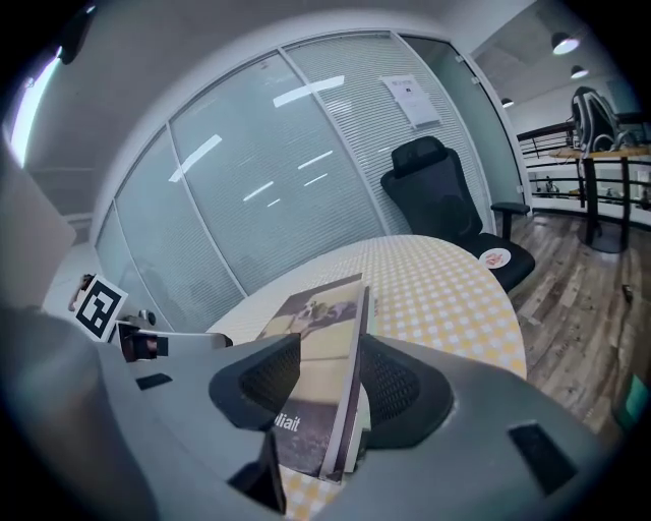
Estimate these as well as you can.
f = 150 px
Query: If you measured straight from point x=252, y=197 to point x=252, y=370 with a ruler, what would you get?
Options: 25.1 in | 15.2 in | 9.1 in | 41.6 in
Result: 41.6 in
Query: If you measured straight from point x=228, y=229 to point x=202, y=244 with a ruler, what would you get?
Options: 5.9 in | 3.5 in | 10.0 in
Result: 10.0 in
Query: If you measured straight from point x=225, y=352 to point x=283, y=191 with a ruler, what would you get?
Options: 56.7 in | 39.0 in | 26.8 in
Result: 39.0 in
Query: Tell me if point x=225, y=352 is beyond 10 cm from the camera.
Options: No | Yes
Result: No
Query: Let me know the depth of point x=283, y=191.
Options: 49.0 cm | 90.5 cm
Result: 90.5 cm
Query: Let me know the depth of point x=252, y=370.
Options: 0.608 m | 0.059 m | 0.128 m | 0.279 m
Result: 0.059 m
